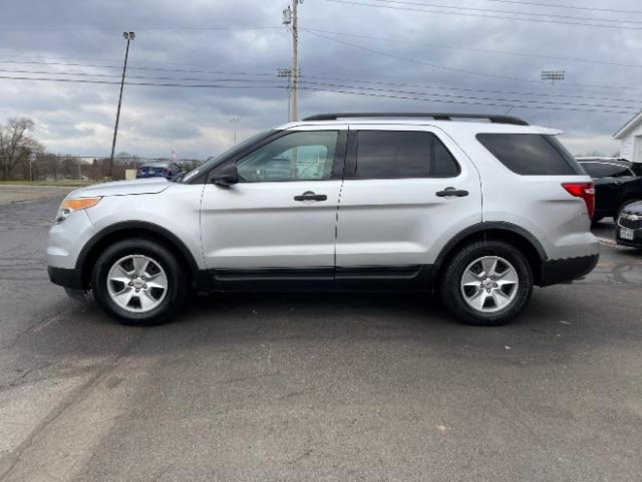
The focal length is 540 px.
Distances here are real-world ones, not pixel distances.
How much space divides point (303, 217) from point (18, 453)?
2714 millimetres

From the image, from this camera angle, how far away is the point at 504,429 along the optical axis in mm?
3105

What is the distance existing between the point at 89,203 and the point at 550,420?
4036 mm

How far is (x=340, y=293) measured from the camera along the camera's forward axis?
19.8ft

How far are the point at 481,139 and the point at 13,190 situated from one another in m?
27.8

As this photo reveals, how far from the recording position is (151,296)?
15.9 ft

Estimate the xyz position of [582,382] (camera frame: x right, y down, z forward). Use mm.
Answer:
(1841, 993, 3775)

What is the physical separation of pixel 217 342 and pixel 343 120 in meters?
2.29

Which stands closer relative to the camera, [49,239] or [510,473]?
[510,473]

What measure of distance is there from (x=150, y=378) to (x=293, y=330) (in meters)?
1.40

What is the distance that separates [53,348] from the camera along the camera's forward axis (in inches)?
172

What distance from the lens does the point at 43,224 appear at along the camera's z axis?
12953 mm

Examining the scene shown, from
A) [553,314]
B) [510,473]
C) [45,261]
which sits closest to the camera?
[510,473]

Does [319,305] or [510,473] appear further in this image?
[319,305]

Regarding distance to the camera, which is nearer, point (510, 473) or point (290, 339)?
point (510, 473)

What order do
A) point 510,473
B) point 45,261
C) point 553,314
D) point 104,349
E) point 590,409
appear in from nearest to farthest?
point 510,473, point 590,409, point 104,349, point 553,314, point 45,261

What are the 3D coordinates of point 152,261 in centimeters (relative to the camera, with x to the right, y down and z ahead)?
(-150, 18, 478)

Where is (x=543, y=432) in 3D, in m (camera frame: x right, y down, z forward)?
(1.28, 1.10, 3.08)

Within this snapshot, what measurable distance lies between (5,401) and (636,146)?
34.2 m

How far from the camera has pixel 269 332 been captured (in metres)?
4.74

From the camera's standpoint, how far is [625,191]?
12102 mm

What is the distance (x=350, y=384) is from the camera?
3684 millimetres

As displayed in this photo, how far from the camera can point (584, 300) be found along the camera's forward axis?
598 centimetres
